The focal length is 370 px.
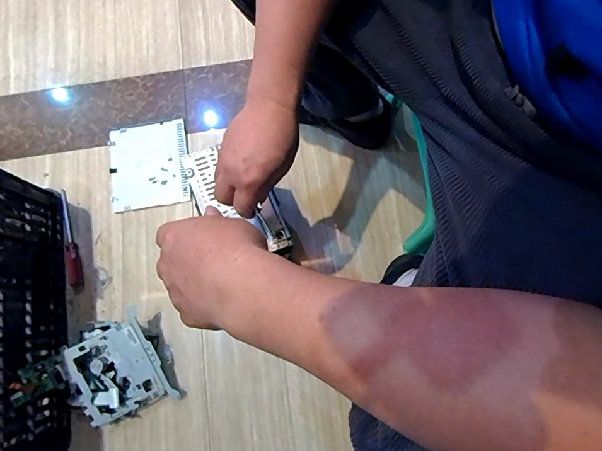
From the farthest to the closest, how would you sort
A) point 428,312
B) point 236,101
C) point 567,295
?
point 236,101
point 567,295
point 428,312

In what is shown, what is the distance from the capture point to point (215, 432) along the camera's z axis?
0.64 m

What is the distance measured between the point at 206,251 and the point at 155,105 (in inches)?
25.59

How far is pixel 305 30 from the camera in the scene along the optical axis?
0.34 m

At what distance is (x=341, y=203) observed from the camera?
0.72 m

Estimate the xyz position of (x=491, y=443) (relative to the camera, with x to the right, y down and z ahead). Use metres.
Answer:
(0.084, 0.097, 0.163)

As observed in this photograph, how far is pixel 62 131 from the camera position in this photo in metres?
0.77

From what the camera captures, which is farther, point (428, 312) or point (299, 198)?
point (299, 198)

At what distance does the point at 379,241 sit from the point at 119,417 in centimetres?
54.7

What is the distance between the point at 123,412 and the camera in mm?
624

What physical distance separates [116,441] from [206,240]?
1.963 feet

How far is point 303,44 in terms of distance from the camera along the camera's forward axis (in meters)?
0.34

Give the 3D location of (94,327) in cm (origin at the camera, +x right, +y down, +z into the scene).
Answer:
(-36.4, 18.1, 65.2)

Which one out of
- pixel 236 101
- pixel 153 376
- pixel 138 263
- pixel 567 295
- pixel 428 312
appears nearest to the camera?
pixel 428 312

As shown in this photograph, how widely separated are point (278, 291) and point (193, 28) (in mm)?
796

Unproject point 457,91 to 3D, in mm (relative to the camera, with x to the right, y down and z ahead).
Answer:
(154, -132, 362)

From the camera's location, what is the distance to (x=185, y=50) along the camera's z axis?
797 millimetres

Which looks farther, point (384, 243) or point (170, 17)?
point (170, 17)

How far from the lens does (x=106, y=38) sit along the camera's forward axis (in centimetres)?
81.7

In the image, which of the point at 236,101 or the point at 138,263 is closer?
the point at 138,263

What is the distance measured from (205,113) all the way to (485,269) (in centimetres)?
65.1

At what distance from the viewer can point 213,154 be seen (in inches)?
21.05

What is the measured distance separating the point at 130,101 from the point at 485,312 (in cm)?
81.1
